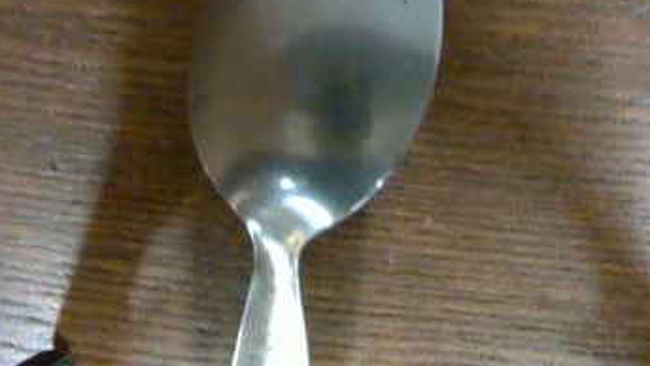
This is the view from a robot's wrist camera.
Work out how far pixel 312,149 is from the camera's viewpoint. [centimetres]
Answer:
7.6 cm
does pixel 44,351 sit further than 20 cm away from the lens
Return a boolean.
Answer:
False
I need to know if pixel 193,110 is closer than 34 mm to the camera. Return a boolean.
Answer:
False
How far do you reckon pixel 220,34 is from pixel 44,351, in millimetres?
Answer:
56 mm
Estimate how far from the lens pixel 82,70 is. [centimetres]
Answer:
8.3 cm
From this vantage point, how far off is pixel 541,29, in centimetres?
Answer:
7.6 cm
